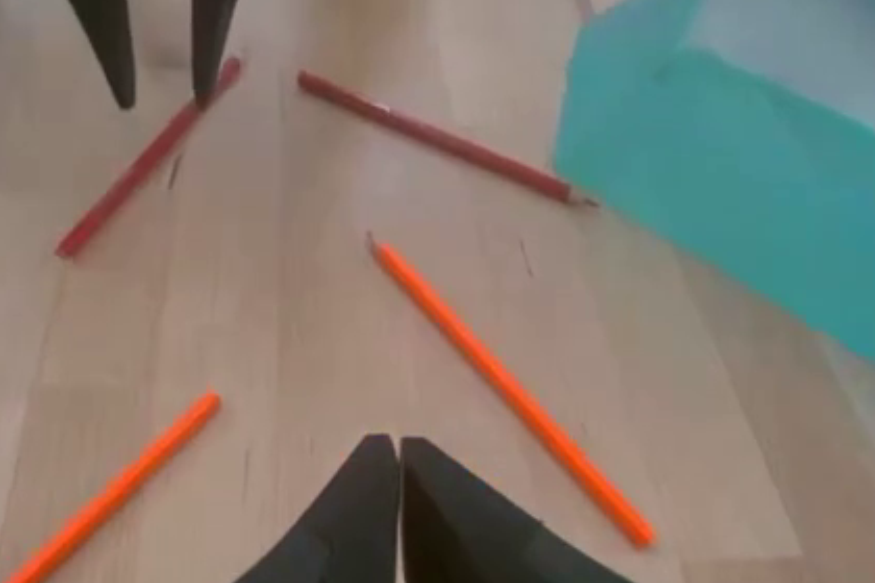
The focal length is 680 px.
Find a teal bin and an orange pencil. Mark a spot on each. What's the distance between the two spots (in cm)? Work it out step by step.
Teal bin: at (823, 207), depth ≈ 26.5 cm
Orange pencil: at (559, 444), depth ≈ 25.4 cm
Offset across the image ≈ 14.3 cm
Depth offset = 26.5 − 25.4 = 1.1 cm
Straight-line distance = √(offset across the image² + depth offset²) = √(14.3² + 1.1²) = 14.3 cm
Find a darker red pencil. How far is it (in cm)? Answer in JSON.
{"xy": [176, 132], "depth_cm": 35.1}
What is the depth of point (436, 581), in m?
0.081
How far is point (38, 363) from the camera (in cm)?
26.8
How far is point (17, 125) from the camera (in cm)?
34.9
